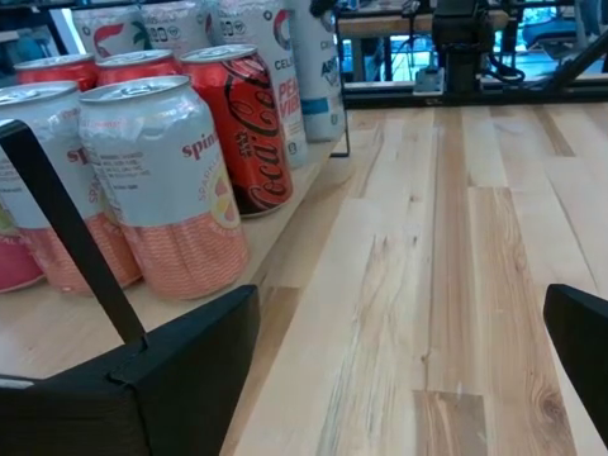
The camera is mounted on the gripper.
How much more forward travel do the fingers need to be level with the red cola can near column 142, row 63? Give it in centimetres. 20.6
How much more forward travel do the fingers need to be level with the white can near column 252, row 20? Give it in centimetres. 29.8
How much more forward travel do the fingers need to be level with the Spindrift can near column 148, row 133? Give it in centimetres. 11.3
Left/right offset of the red cola can near column 142, row 63 with respect to the end effector? Give it in centimetres. Use signs: + is right. -16.4
how far should the hand go to the side and up or down to be in front of the white can near column 252, row 20
Give it in centimetres. Positive means right and down. -10.8, -10.8
Is the Spindrift can near column 148, row 133 left or right of the gripper, and by how much? Give it in centimetres. Use signs: + is right. -11.9
